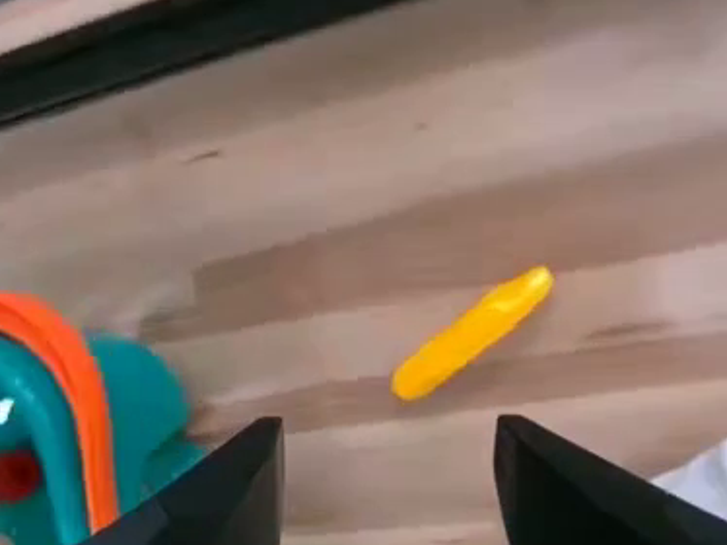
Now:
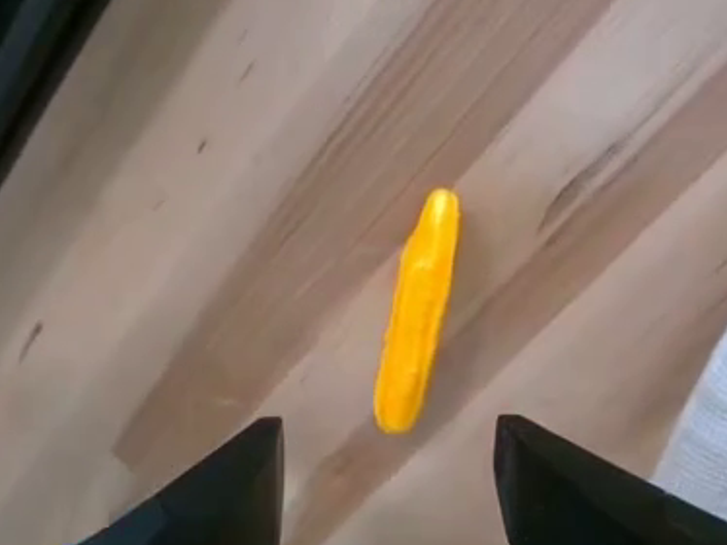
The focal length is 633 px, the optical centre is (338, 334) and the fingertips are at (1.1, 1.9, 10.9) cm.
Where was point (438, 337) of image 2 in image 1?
[473, 358]
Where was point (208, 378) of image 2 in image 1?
[302, 272]
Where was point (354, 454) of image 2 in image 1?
[356, 392]
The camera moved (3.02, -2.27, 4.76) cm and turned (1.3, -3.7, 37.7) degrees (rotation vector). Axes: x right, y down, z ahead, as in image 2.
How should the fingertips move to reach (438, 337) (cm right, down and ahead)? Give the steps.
Same point in image 1: (473, 358)
Lens distortion: small
With the camera's turn undone = (473, 358) rotated by (-1.3, 3.7, -37.7) degrees = (504, 270)
Parallax in y = 270 − 337 = -67 px
Pixels from centre = 270 − 334 = -64 px
Depth = (focal length × move down − pixels from centre × move ahead) ÷ parallax = (633 × (-2.27) − (-64) × 4.76) ÷ (-67) = (-1436.91 − (-304.64)) ÷ (-67) = -1132.27 ÷ (-67) = 16.9 cm
Right of the camera = (x − centre x) × depth ÷ focal length = (438 − 338) × 16.9 ÷ 633 = 2.7 cm
Down from the camera = (y − centre y) × depth ÷ focal length = (337 − 334) × 16.9 ÷ 633 = 0.1 cm
From the fingertips = (right, down, depth) − fingertips = (2.7, 0.1, 16.9) − (1.1, 1.9, 10.9) = (1.6, -1.8, 6.0) cm
Would the fingertips close on that exact spot? no
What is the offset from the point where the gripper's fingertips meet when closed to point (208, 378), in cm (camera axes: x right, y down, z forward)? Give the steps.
Same point in image 1: (302, 272)
Lens distortion: small
With the camera's turn undone = (302, 272) rotated by (-1.3, 3.7, -37.7) degrees = (314, 307)
Parallax in x = 314 − 208 = 106 px
Pixels from centre = 314 − 338 = -24 px
Depth = (focal length × move right − pixels from centre × move ahead) ÷ parallax = (633 × 3.02 − (-24) × 4.76) ÷ 106 = (1911.66 − (-114.24)) ÷ 106 = 2025.9 ÷ 106 = 19.1 cm
Right of the camera = (x − centre x) × depth ÷ focal length = (208 − 338) × 19.1 ÷ 633 = -3.9 cm
Down from the camera = (y − centre y) × depth ÷ focal length = (378 − 334) × 19.1 ÷ 633 = 1.3 cm
From the fingertips = (right, down, depth) − fingertips = (-3.9, 1.3, 19.1) − (1.1, 1.9, 10.9) = (-5.0, -0.6, 8.2) cm
Would the fingertips close on that exact spot? no
